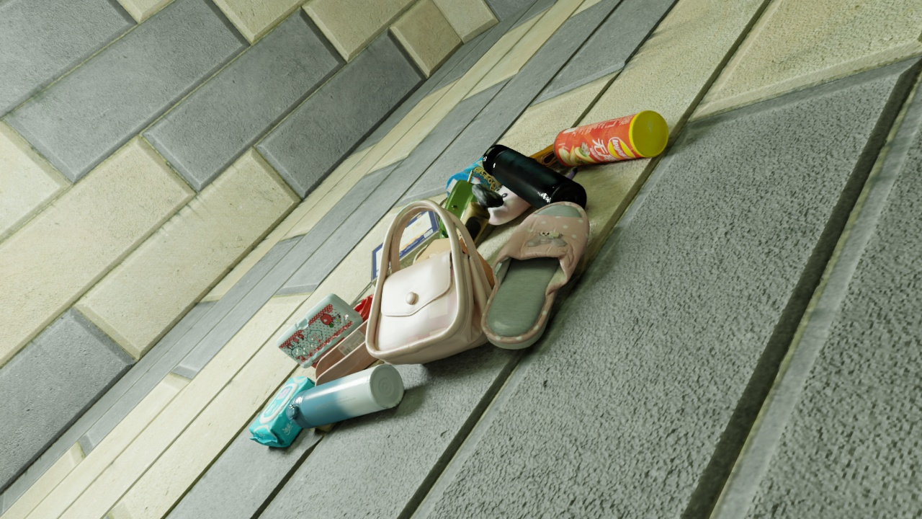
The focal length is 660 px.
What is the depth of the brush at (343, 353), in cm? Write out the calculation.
Edge pixels: (366, 321), (316, 384)
True span across the line of sight ~ 13.5 cm
Span in pixels = sqrt((366 - 316)**2 + (384 - 321)**2) = 80 px
Depth = focal length * true span / span in pixels = 660 * 13.5 / 80 = 111.4 cm
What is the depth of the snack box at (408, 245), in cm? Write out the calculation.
Edge pixels: (371, 268), (437, 216)
True span across the line of sight ~ 17.8 cm
Span in pixels = sqrt((437 - 371)**2 + (268 - 216)**2) = 84 px
Depth = focal length * true span / span in pixels = 660 * 17.8 / 84 = 139.9 cm
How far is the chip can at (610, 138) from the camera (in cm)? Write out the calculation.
Edge pixels: (555, 156), (668, 129)
True span across the line of sight ~ 19.2 cm
Span in pixels = sqrt((668 - 555)**2 + (156 - 129)**2) = 116 px
Depth = focal length * true span / span in pixels = 660 * 19.2 / 116 = 109.2 cm
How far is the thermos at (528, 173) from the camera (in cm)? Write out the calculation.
Edge pixels: (484, 154), (585, 207)
True span across the line of sight ~ 19.2 cm
Span in pixels = sqrt((585 - 484)**2 + (207 - 154)**2) = 114 px
Depth = focal length * true span / span in pixels = 660 * 19.2 / 114 = 111.2 cm
